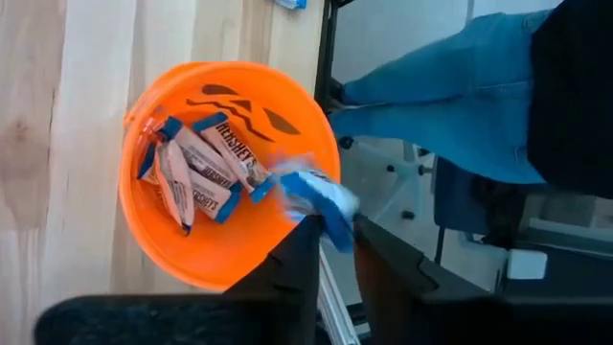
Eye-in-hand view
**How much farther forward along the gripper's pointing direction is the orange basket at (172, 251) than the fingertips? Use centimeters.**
About 6.6 centimeters.

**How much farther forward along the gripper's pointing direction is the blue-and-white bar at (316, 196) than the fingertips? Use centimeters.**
About 0.8 centimeters.

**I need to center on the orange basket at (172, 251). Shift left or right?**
Left, I think.

